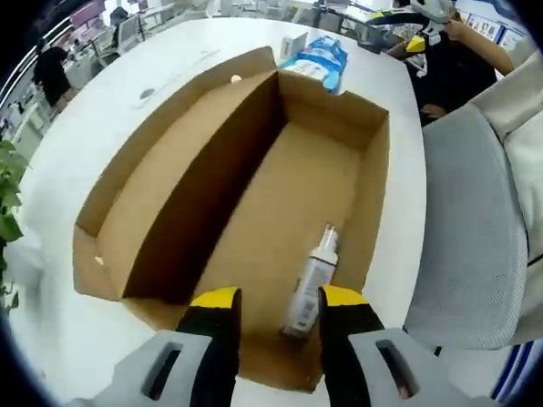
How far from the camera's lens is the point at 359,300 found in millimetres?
83

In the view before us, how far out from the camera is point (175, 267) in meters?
0.161

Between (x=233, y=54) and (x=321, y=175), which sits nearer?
(x=321, y=175)

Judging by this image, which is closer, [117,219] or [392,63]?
[117,219]

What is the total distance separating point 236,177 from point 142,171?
0.407ft

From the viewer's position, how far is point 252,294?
18.4 centimetres

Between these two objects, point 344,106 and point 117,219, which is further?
point 344,106

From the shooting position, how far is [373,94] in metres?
0.342

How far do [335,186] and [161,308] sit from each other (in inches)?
9.36

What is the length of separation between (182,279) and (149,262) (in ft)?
0.198

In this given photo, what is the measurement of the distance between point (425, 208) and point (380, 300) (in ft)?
0.550

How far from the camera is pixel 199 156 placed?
0.149 meters

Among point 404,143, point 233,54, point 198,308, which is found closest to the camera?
point 198,308

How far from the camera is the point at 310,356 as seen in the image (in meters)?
0.156

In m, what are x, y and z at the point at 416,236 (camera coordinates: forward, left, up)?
(0.217, -0.210, -0.048)

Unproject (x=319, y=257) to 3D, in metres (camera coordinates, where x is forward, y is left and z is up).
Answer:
(0.176, -0.046, -0.052)

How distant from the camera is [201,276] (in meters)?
0.188

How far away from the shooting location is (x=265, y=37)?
17.64 inches

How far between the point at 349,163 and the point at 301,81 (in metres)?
0.132

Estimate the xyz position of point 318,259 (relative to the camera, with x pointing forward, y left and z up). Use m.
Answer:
(0.174, -0.044, -0.054)

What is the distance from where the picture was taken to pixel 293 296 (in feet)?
0.543

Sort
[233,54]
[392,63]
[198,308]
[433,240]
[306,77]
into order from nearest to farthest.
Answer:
[198,308], [306,77], [433,240], [233,54], [392,63]

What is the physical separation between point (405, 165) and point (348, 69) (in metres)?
0.309
